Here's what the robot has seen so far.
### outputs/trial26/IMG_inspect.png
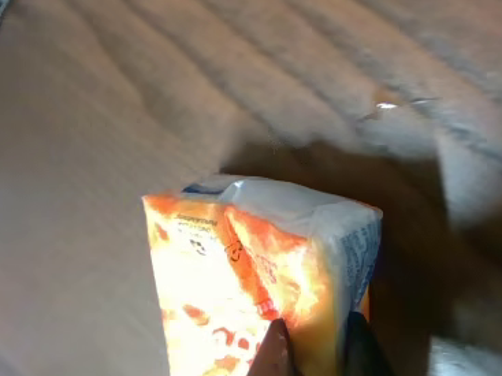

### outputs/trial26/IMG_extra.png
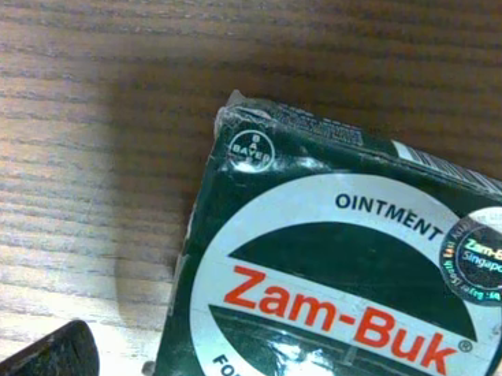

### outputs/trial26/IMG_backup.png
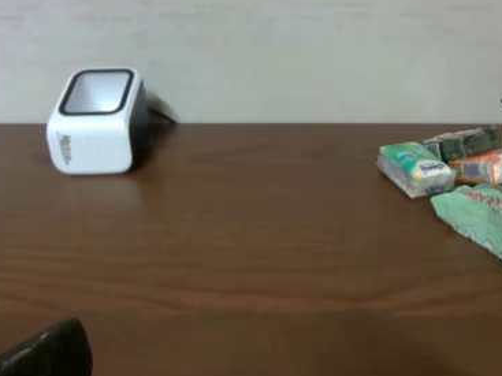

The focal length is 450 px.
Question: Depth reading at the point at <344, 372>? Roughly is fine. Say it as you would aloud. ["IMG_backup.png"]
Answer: Twenty-seven centimetres

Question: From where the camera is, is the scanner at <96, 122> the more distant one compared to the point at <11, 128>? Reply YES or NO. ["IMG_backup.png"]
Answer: NO

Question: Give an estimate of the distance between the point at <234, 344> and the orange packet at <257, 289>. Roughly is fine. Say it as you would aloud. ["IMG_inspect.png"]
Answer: Two centimetres

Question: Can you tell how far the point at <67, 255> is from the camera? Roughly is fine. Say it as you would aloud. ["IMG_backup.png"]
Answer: Forty-one centimetres

